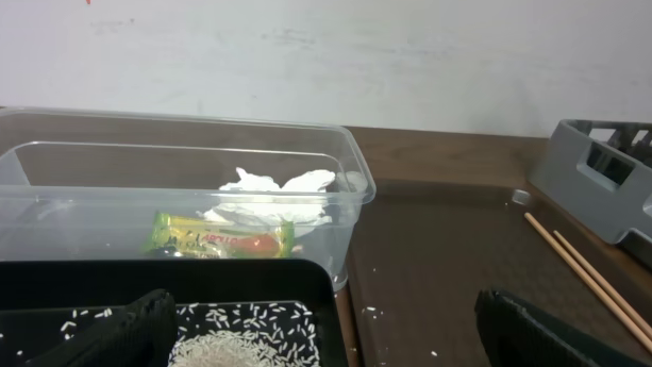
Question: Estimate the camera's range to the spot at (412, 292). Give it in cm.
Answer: Roughly 32 centimetres.

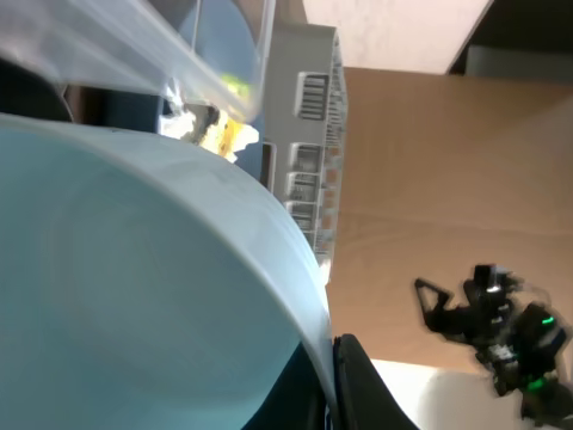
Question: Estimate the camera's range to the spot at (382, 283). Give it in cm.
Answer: Roughly 106 centimetres.

